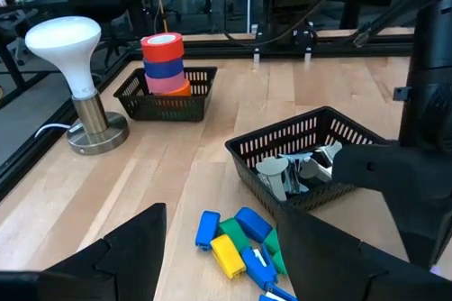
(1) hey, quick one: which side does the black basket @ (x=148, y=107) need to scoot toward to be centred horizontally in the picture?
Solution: Right.
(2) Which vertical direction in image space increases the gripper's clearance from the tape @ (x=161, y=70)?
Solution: Down.
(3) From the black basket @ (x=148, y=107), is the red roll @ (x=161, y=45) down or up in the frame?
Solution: Up.
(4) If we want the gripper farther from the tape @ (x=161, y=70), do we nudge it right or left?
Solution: Right.
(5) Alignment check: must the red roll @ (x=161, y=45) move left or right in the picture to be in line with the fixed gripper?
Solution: Right.
